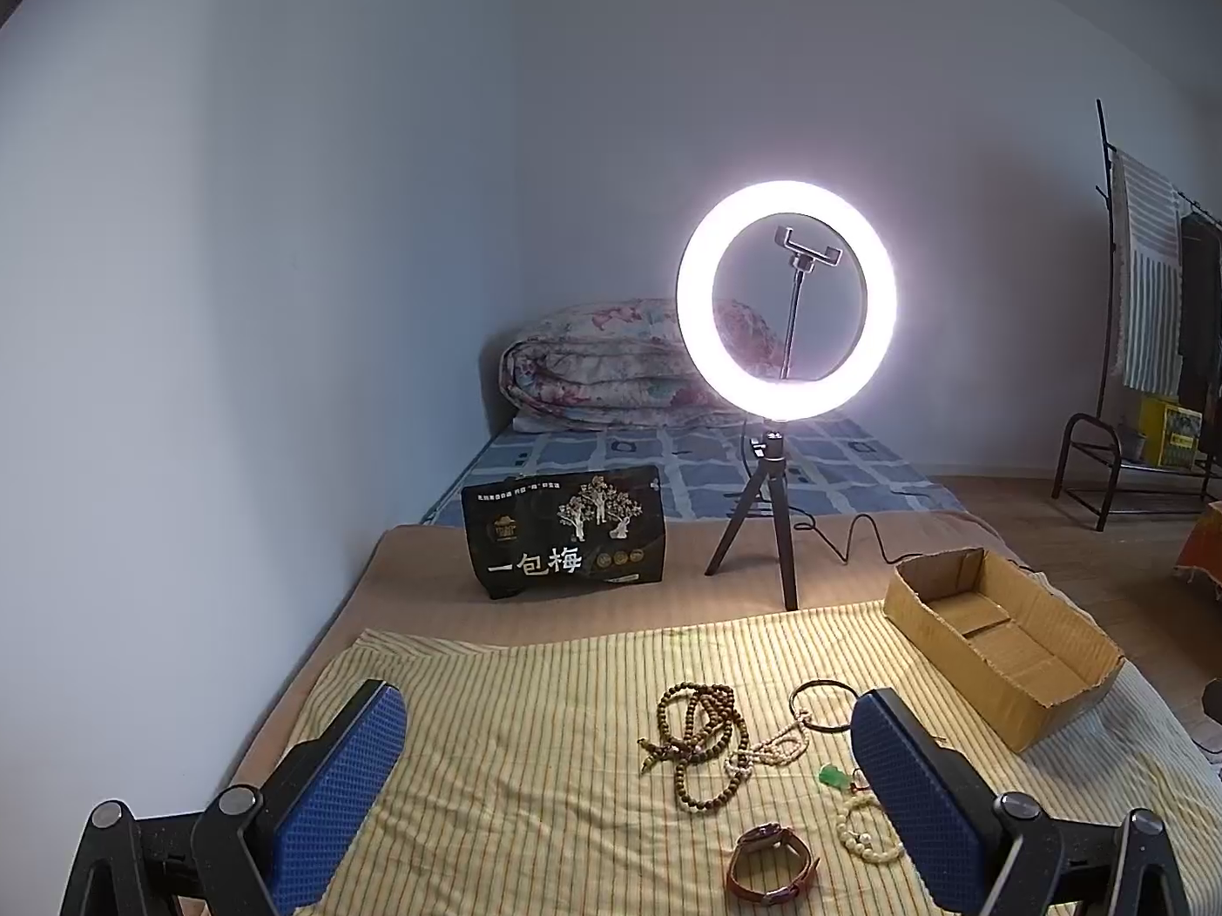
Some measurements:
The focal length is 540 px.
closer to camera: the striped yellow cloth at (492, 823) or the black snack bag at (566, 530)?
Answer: The striped yellow cloth is closer.
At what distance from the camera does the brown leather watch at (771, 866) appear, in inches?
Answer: 12.4 in from the camera.
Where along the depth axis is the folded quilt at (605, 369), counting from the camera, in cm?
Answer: 131.9 cm, roughly.
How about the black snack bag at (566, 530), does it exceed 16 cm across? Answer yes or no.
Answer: no
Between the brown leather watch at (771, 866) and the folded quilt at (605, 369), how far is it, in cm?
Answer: roughly 120.7 cm
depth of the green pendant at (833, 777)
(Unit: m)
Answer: I'd estimate 0.379 m.
